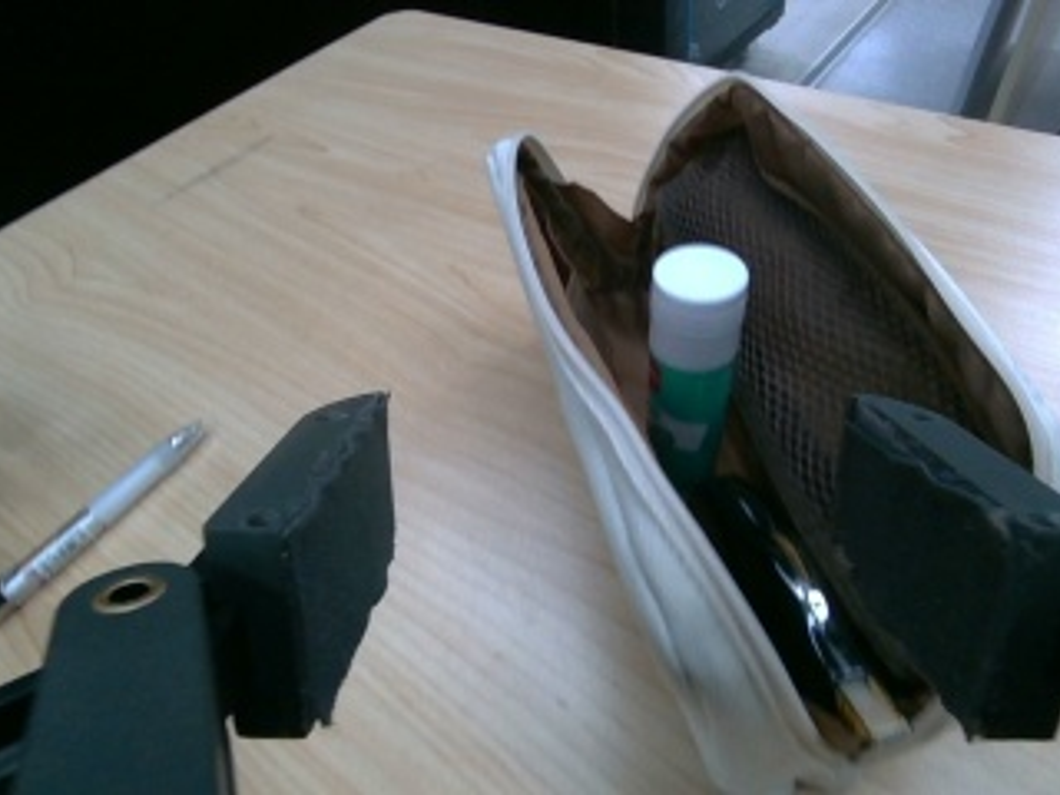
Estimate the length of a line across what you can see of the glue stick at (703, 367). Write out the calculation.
Real size ≈ 2.3 cm
Opposite edges: (650, 367), (733, 367)
Apparent size = 733 - 650 = 83 px
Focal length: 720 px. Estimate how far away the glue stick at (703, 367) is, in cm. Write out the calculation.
Depth = focal length × real size / apparent size = 720 × 2.3 / 83 = 20.0 cm
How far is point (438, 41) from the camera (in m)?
0.56
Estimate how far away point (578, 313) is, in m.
0.25
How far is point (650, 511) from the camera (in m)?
0.14
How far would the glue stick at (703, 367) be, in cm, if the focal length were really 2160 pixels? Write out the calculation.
Depth = focal length × real size / apparent size = 2160 × 2.3 / 83 = 59.9 cm
